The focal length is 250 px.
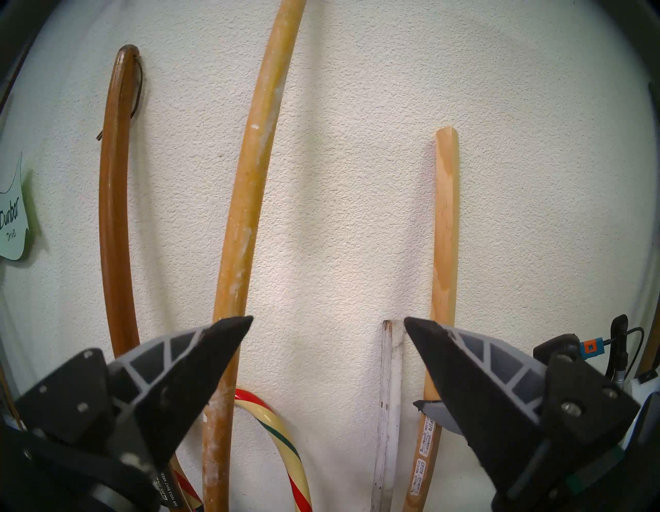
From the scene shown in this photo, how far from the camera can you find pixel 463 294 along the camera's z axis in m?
0.304

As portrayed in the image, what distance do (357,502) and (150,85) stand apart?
0.715 meters

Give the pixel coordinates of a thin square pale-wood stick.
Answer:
(445, 214)

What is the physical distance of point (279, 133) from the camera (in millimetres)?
270

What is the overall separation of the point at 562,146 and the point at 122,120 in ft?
1.778

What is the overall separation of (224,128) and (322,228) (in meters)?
0.159

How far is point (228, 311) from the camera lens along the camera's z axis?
18.1cm

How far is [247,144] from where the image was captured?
7.38 inches

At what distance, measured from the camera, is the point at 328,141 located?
0.272 m

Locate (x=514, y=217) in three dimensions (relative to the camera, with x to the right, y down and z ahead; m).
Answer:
(0.231, -0.047, 0.288)

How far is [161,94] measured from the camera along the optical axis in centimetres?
25.9

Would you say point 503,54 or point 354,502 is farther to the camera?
point 354,502

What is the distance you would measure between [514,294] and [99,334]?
0.591 m

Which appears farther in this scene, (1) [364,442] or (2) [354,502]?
(2) [354,502]

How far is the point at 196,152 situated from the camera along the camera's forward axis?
27.2 centimetres

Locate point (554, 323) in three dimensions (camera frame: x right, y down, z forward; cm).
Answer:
(33.2, 10.0, 31.4)

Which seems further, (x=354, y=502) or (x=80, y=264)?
(x=354, y=502)

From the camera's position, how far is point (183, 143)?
0.270 metres
